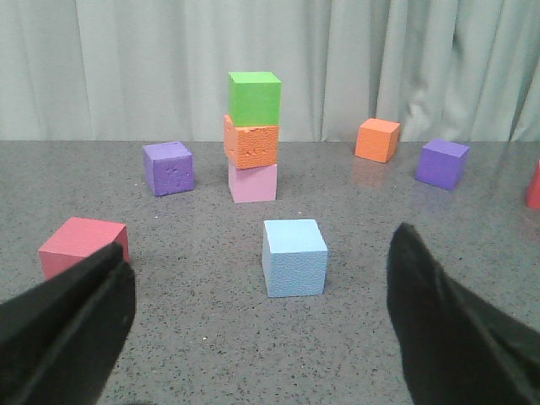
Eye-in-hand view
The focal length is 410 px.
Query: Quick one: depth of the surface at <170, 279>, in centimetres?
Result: approximately 45.6 cm
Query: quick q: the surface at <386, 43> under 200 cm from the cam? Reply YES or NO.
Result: YES
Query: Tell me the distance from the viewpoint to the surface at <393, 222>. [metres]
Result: approximately 0.583 m
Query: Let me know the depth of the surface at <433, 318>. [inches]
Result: approximately 3.4 in
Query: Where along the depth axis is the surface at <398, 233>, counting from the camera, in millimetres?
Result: approximately 104 mm
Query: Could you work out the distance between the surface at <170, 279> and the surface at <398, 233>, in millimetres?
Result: approximately 391 mm
